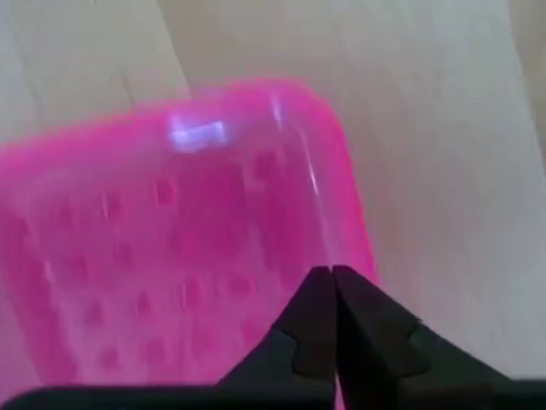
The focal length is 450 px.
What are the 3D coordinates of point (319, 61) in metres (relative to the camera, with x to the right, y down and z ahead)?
(0.014, -0.042, 0.131)

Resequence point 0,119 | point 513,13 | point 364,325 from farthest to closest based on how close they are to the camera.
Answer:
1. point 0,119
2. point 513,13
3. point 364,325

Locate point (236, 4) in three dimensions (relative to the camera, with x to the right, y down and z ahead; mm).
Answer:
(-10, -58, 130)

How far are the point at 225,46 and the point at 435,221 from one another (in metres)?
0.08

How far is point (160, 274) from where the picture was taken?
147 millimetres

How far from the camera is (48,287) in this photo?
5.94 inches

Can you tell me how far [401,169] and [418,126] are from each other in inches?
0.53

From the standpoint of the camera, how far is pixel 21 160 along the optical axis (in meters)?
0.14

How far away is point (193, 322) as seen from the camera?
148mm

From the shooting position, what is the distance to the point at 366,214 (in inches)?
5.47

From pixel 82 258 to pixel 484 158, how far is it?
131mm

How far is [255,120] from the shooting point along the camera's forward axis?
0.447ft

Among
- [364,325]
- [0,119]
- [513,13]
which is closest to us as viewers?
[364,325]

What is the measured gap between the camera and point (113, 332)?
15.1 cm

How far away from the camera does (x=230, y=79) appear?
0.13 meters

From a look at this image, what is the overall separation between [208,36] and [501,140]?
0.09m

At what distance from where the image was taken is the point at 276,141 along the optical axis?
0.14 m

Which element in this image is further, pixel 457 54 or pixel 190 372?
pixel 190 372

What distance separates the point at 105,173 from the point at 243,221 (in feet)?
0.15

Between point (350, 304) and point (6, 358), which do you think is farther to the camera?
point (6, 358)

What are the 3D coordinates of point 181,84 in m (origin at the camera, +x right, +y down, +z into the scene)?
(-0.028, -0.036, 0.136)

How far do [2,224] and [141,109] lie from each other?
0.199ft

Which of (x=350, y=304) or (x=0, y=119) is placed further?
(x=0, y=119)
